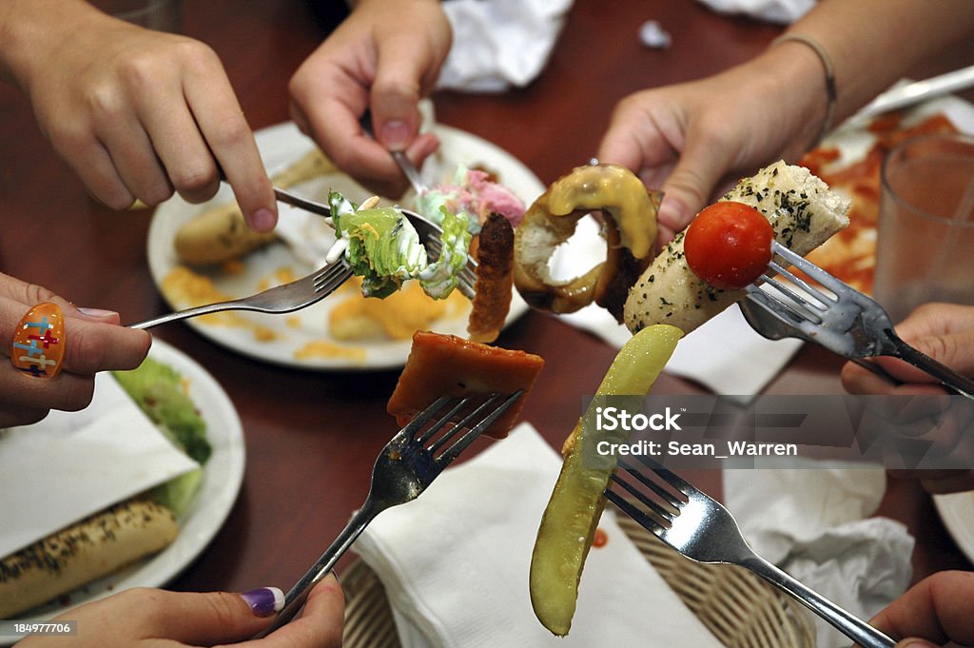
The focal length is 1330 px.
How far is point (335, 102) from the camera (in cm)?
71.2
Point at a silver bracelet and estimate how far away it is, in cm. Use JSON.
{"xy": [827, 79], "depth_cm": 74.1}
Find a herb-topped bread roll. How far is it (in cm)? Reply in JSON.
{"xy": [792, 230], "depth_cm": 49.6}
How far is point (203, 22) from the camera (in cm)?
93.1
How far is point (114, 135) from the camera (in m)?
0.604
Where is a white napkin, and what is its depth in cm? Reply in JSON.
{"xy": [694, 353], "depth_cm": 72.1}
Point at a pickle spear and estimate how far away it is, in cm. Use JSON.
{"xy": [589, 480], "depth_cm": 48.6}
